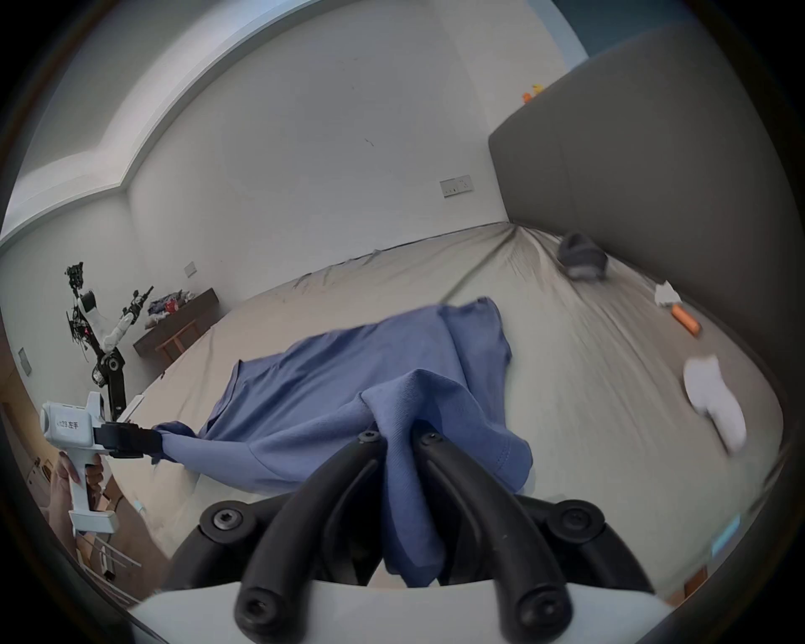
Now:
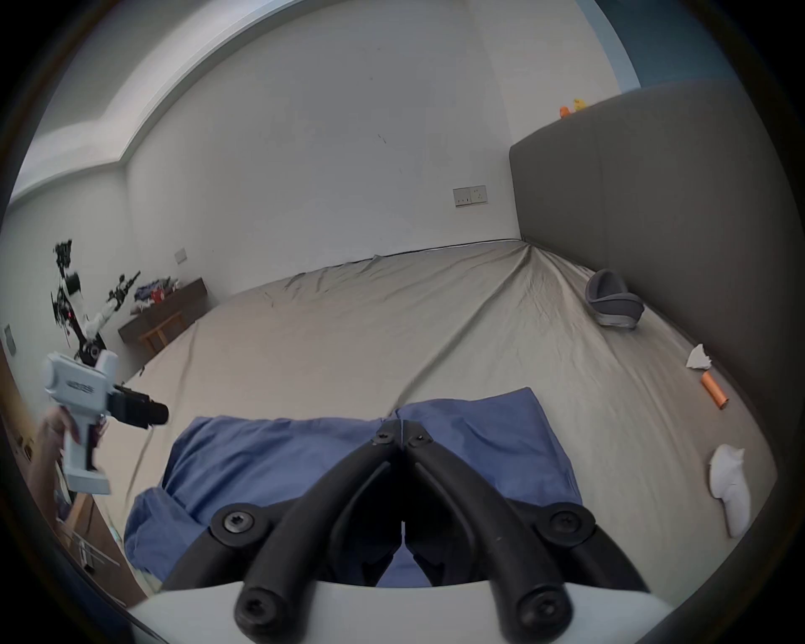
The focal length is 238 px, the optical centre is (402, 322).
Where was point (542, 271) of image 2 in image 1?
[523, 244]
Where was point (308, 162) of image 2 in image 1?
[304, 170]
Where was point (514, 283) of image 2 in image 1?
[496, 256]
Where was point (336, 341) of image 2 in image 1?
[343, 318]
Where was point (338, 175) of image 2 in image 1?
[333, 179]
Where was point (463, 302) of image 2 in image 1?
[450, 275]
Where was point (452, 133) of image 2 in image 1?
[434, 130]
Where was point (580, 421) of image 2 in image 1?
[545, 345]
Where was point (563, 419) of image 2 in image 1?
[530, 345]
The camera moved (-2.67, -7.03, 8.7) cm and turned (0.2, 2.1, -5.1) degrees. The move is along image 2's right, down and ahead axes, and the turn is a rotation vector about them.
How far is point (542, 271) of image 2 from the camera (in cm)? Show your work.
Match in image 1: (523, 244)
Lens distortion: too large to triangulate
Estimated depth ≈ 65.5 cm
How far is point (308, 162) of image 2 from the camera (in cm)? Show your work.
Match in image 1: (304, 170)
Lens distortion: too large to triangulate
Estimated depth ≈ 106.7 cm
